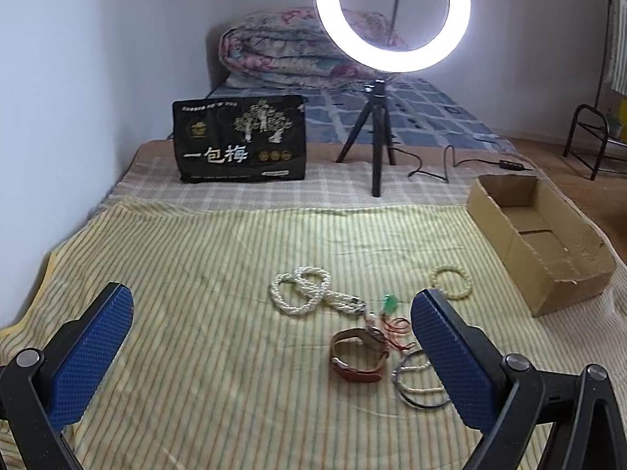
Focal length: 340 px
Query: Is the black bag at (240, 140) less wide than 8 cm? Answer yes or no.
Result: no
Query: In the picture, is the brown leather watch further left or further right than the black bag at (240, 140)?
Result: right
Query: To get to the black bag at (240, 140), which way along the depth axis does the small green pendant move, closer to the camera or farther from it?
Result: farther
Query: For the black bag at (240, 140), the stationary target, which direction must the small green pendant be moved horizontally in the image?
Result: left
